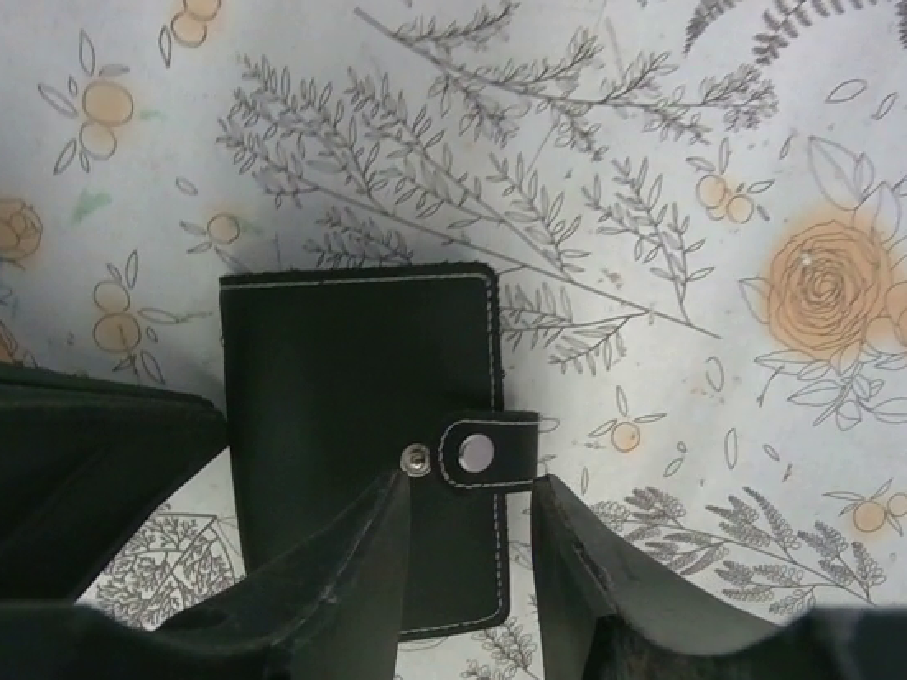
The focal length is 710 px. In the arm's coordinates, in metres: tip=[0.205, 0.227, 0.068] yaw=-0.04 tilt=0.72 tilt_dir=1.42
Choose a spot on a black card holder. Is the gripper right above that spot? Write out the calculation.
Black card holder: at (361, 349)
Spot straight below the gripper: (457, 452)
Error right in the image ≈ -0.024 m
Error up in the image ≈ 0.026 m
Image right, in the arm's axes = (cos(yaw), sin(yaw)) = (cos(-0.04), sin(-0.04)) = (0.999, -0.040)
Image up, in the arm's axes = (-sin(yaw), cos(yaw)) = (0.040, 0.999)
Move = error right × image right + error up × image up = -0.024 × (0.999, -0.040) + 0.026 × (0.040, 0.999) = (-0.023, 0.027) m
New position = tip + move = (0.205, 0.227) + (-0.023, 0.027) = (0.182, 0.254) m
Distance to move = √((-0.023)² + 0.027²) = 0.035 m
Lined up (within 0.02 m)? 0.035 ≥ 0.02, so no
